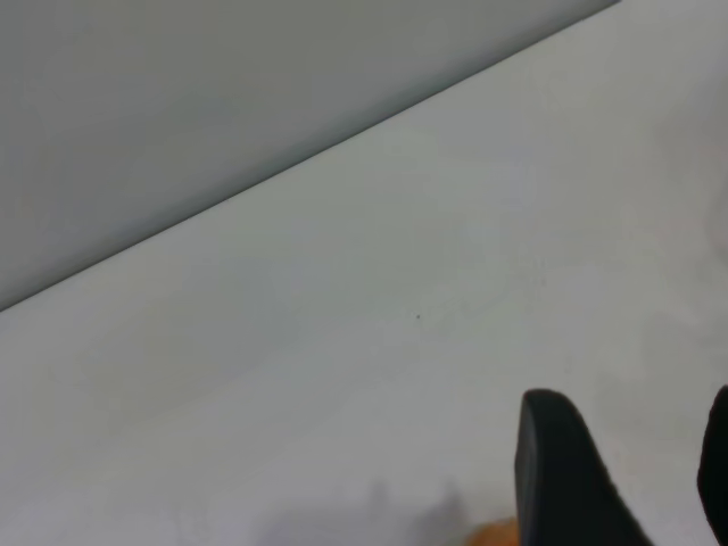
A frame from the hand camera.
Is the spot at pixel (x=596, y=181) nearer the camera than the spot at pixel (x=34, y=96) is? Reply YES or NO. -> NO
Is it the spot at pixel (x=44, y=109) or the spot at pixel (x=424, y=193) that's farther from the camera? -> The spot at pixel (x=424, y=193)
How far is the spot at pixel (x=630, y=422) from the spot at pixel (x=3, y=283), in millimeters? -> 353 mm
Compute the depth of the spot at pixel (x=494, y=386) in camera coordinates. Measure in millimeters. -> 369 mm
